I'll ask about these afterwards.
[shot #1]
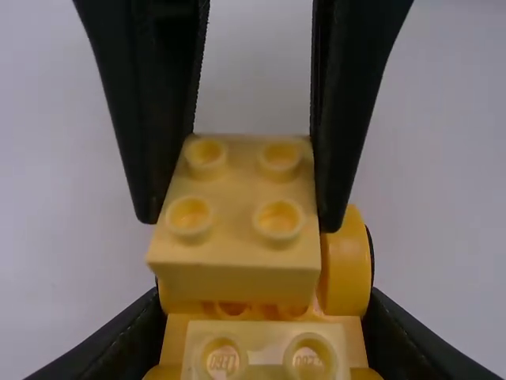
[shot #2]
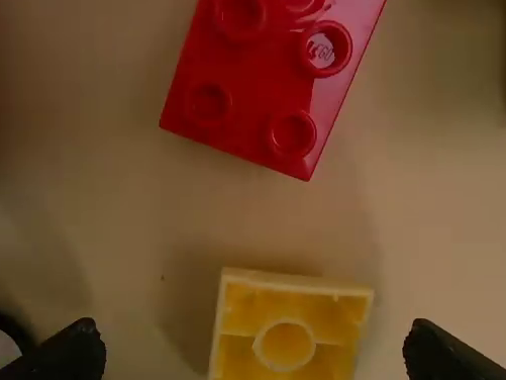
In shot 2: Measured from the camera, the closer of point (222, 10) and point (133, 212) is point (222, 10).
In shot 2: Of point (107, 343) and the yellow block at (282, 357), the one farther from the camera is point (107, 343).
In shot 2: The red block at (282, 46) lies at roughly 3 inches from the camera.
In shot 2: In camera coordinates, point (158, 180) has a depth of 4 inches.
